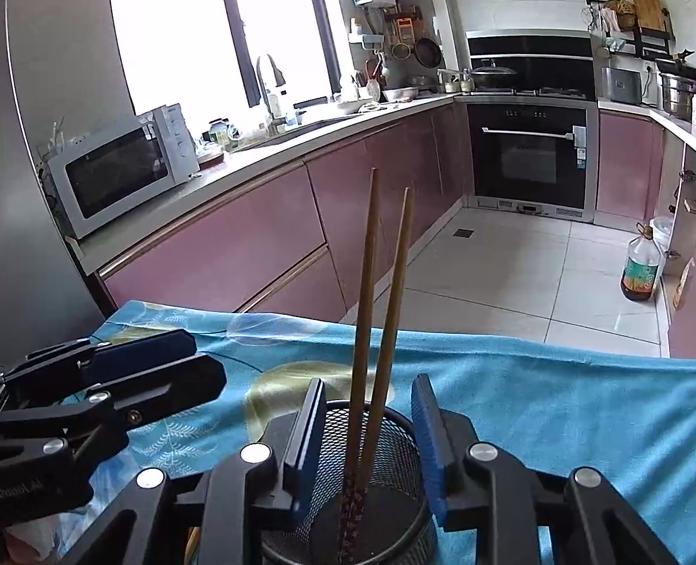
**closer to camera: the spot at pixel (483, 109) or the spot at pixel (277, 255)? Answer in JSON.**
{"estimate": "spot at pixel (277, 255)"}

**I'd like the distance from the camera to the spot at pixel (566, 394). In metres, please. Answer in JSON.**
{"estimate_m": 0.230}

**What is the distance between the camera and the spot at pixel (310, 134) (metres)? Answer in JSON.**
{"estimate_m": 1.200}

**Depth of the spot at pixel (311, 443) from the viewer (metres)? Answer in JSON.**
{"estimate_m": 0.091}

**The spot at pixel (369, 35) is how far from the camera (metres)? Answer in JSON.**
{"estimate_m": 1.931}

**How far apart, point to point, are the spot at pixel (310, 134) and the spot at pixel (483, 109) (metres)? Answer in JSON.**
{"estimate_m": 1.298}

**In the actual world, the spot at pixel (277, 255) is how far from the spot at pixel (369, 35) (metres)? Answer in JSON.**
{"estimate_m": 1.822}

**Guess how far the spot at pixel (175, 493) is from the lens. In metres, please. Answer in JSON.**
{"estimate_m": 0.067}

